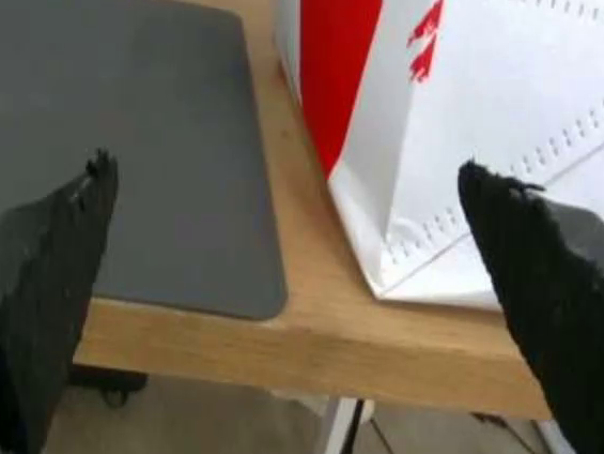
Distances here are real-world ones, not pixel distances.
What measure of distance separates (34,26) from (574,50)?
13.16 inches

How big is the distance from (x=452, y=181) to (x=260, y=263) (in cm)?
7.7

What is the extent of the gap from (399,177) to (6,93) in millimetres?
207

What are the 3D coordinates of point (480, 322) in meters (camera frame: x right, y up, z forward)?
(0.071, -0.028, 0.218)

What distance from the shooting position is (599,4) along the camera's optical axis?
0.184 meters

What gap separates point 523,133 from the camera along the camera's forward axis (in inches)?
7.63

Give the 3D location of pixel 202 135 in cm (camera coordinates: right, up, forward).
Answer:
(-5.5, 3.8, 28.2)

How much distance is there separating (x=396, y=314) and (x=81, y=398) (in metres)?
1.049

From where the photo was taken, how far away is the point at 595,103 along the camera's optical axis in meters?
0.192

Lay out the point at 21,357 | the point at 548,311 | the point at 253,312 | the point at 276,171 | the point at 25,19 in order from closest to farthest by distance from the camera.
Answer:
the point at 21,357, the point at 548,311, the point at 253,312, the point at 276,171, the point at 25,19

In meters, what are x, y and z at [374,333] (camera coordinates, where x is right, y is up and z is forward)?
(0.026, -0.029, 0.196)

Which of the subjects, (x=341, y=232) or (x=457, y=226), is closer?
(x=457, y=226)

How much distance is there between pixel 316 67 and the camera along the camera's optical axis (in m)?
0.235

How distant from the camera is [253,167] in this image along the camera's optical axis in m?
0.271

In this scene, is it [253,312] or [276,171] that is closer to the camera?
[253,312]

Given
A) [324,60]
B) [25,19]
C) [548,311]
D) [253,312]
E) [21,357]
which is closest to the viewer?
[21,357]

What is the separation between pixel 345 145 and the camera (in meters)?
0.218

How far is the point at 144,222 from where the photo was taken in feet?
0.685

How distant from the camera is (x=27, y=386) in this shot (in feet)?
0.286

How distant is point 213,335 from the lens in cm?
18.0

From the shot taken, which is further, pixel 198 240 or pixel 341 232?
pixel 341 232
